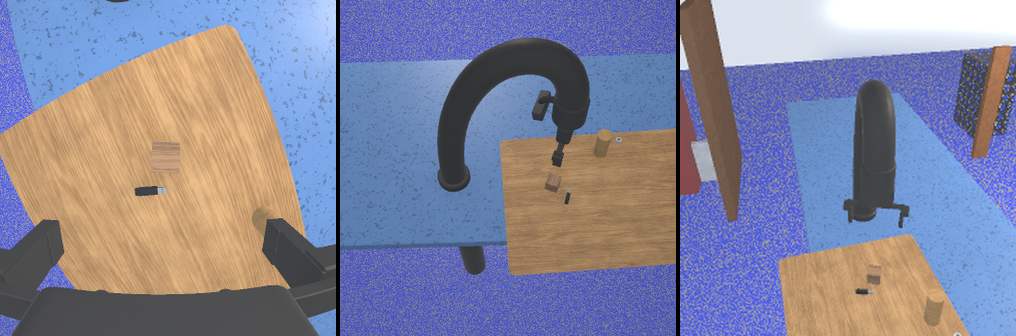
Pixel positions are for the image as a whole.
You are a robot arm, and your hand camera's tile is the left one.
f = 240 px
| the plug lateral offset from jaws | 0.7 inches left. |
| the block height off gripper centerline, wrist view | 0.5 inches up. |
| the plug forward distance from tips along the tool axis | 8.0 inches. |
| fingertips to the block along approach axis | 7.0 inches. |
